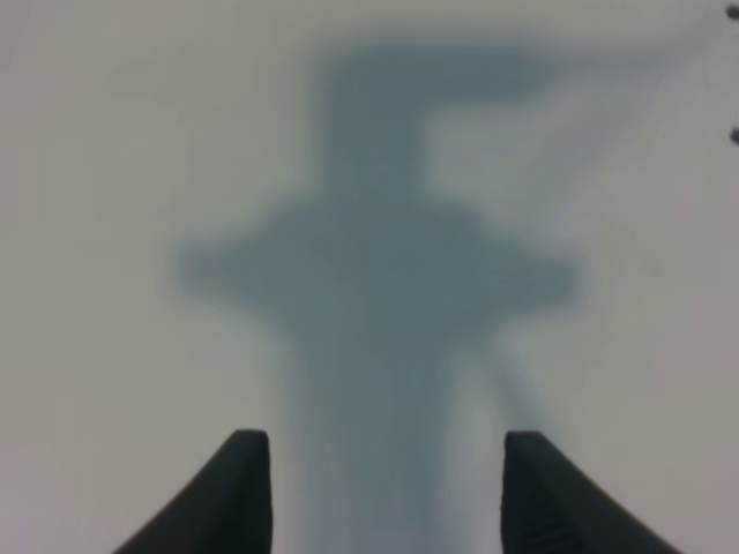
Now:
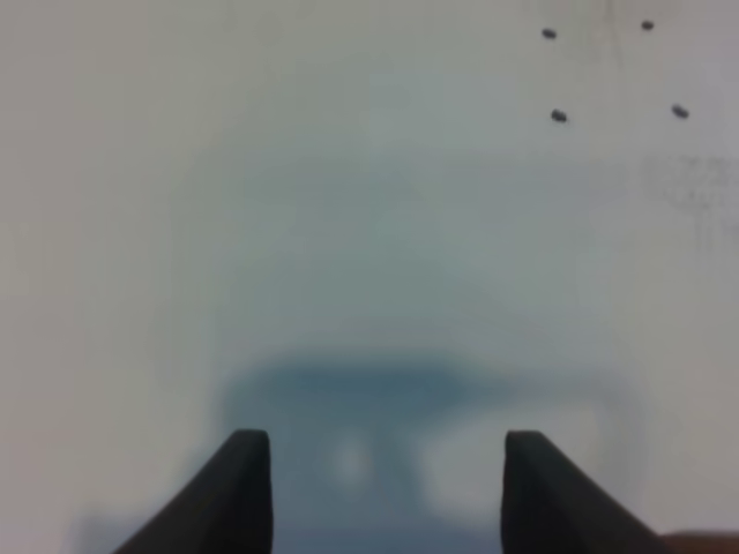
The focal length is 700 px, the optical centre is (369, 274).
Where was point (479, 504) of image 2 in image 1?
out of view
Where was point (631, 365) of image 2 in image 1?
out of view
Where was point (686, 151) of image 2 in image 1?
out of view
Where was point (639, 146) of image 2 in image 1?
out of view
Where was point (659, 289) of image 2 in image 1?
out of view
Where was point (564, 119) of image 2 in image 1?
out of view
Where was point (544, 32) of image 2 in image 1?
[735, 18]
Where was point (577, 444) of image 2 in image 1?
out of view
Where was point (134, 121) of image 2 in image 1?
[243, 172]
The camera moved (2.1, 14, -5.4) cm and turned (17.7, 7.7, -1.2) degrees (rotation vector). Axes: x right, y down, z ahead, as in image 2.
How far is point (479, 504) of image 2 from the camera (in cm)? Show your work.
Same point in image 1: out of view, so can't triangulate
Depth ≈ 30.3 cm
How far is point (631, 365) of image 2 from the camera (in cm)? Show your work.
Same point in image 1: out of view, so can't triangulate
Depth ≈ 33.3 cm
